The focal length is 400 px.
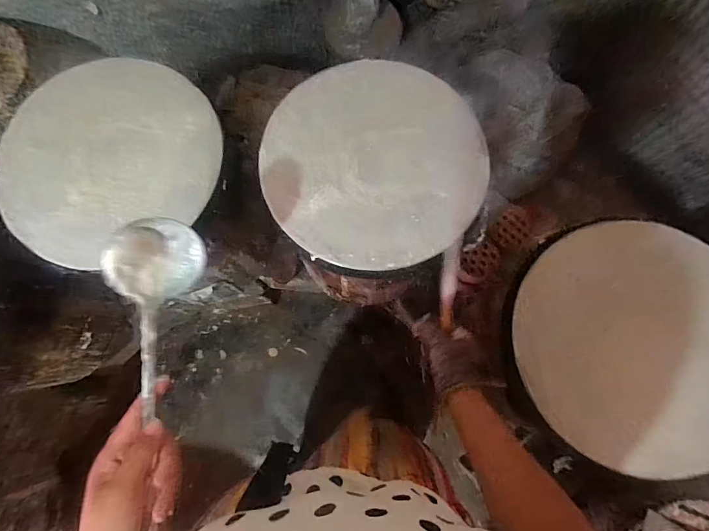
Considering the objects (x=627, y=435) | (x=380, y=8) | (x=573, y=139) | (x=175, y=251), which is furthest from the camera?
(x=573, y=139)

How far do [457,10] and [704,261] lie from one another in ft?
3.394

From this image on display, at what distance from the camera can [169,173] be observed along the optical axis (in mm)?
674

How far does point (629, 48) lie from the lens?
1346 mm

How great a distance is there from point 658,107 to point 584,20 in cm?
39.2

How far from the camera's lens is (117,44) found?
1095 millimetres

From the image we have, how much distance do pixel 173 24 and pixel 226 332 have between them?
1.022 metres

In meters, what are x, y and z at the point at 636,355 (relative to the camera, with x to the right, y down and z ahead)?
(0.448, 0.144, 0.638)

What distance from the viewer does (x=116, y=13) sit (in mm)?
1035

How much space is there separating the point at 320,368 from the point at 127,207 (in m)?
1.003

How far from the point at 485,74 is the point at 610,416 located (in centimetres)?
119.1

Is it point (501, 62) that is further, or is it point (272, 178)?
point (501, 62)

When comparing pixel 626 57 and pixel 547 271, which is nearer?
pixel 547 271

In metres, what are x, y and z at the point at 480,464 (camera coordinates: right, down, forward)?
(0.147, 0.235, 0.465)

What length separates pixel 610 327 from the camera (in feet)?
2.118

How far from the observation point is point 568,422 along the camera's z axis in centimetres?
60.7

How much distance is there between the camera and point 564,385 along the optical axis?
0.626 meters

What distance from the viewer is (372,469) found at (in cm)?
48.4

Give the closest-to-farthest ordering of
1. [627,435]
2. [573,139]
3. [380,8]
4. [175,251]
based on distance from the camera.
[175,251] → [627,435] → [380,8] → [573,139]

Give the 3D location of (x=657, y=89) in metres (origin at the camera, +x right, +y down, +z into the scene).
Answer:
(0.997, -0.578, 1.340)

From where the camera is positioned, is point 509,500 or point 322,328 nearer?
point 509,500

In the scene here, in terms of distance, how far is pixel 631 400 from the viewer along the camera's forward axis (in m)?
0.626

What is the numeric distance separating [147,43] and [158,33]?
42mm
